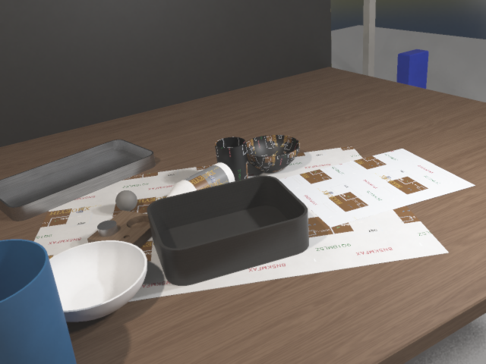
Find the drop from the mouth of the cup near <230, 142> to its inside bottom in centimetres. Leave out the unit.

8

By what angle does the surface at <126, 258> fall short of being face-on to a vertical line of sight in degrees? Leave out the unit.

53

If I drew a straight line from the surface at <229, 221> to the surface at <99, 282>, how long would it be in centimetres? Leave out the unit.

24

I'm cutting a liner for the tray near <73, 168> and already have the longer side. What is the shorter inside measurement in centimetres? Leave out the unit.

16

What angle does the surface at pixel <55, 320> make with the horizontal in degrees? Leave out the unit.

88

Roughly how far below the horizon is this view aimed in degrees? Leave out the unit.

26

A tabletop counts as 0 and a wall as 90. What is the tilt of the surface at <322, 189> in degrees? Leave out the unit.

0

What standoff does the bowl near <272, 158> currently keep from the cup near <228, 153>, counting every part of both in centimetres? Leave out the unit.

1

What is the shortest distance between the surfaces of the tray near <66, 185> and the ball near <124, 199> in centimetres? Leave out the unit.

11

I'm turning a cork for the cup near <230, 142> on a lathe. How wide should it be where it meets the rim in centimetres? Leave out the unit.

5

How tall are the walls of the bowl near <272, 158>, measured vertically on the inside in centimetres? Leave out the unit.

4

